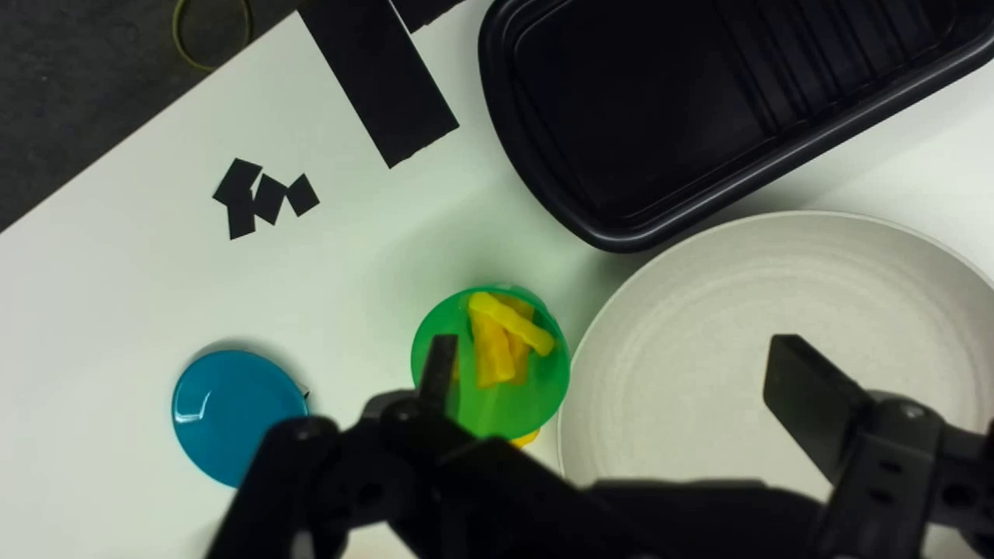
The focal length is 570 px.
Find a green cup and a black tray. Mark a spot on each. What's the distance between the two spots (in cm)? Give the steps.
Green cup: pixel (505, 410), depth ≈ 30.1 cm
Black tray: pixel (664, 102), depth ≈ 31.2 cm
Difference in the image plane ≈ 18.8 cm
Depth difference = 31.2 − 30.1 = 1.1 cm
Straight-line distance = √(difference in the image plane² + depth difference²) = √(18.8² + 1.1²) = 18.8 cm
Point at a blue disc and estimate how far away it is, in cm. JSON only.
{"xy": [236, 394], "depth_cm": 37.5}
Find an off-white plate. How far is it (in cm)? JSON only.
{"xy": [836, 278], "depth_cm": 31.6}
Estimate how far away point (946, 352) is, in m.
0.32
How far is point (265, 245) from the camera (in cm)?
35.9
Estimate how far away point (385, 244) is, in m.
0.35
